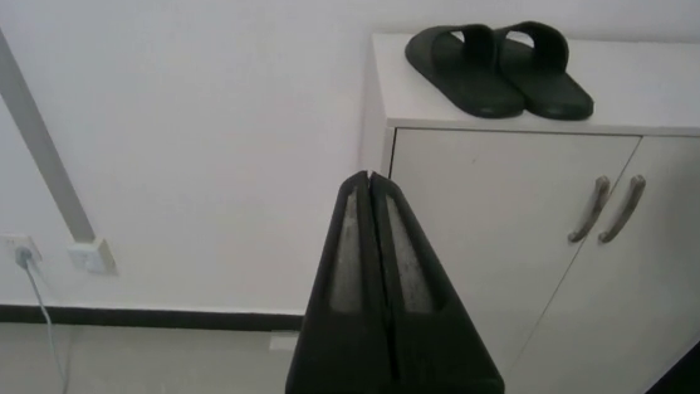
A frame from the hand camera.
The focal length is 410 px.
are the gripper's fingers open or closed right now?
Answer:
closed
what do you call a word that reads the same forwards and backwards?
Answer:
a palindrome
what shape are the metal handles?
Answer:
curved, like shallow arches
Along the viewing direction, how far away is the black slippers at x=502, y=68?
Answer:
Close to 414 mm.
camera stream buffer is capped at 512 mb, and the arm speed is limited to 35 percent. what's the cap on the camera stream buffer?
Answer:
the camera stream buffer is capped at 512 mb.
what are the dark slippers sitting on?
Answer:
the slippers are on top of the white cabinet.
